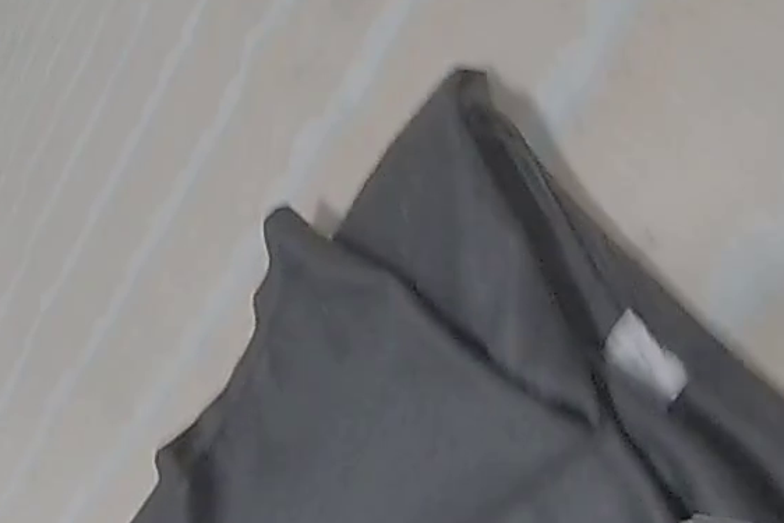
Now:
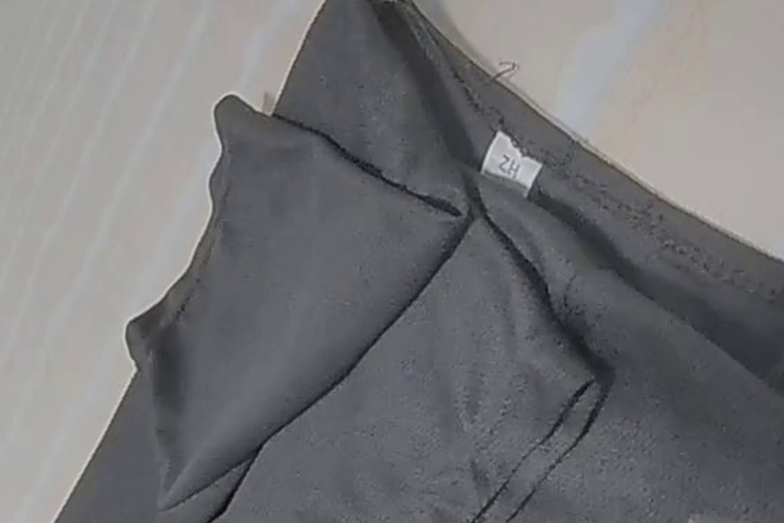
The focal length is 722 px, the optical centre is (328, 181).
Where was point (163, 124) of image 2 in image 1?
[190, 201]
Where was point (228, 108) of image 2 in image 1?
[281, 220]
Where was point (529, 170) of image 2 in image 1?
[669, 372]
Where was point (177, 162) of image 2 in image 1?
[207, 250]
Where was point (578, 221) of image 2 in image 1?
[732, 448]
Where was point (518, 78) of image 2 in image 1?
[655, 255]
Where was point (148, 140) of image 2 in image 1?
[172, 215]
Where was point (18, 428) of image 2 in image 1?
[18, 489]
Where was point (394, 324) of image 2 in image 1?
[492, 516]
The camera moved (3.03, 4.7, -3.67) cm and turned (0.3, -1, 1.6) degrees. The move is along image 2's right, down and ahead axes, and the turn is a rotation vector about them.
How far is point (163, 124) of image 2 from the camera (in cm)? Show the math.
Match in image 1: (190, 201)
Lens distortion: small
With the camera's turn undone = (190, 201) rotated by (-0.3, 1, -1.6) degrees = (204, 208)
Parallax in y = 208 − 124 = 84 px
Pixels from centre = 208 − 181 = 27 px
Depth = (focal length × move down − pixels from centre × move ahead) / parallax = (722 × 4.7 − 27 × (-3.67)) / 84 = (3393.4 − (-99.09)) / 84 = 3492.49 / 84 = 41.6 cm
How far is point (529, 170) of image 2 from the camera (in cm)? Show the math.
Match in image 1: (669, 372)
Lens distortion: too large to triangulate
Estimated depth ≈ 19.0 cm
